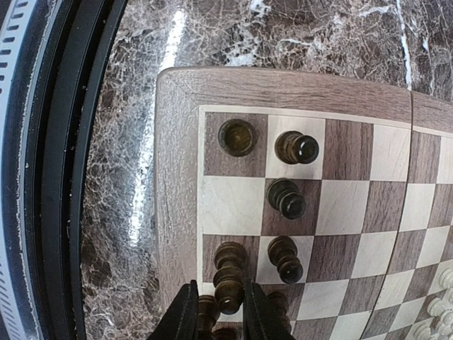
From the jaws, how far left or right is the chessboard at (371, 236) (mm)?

right by 88 mm

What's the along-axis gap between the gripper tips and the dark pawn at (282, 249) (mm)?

22 mm

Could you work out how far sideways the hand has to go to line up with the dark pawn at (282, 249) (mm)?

right by 30 mm

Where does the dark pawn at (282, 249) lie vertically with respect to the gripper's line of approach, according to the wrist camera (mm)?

up by 4 mm

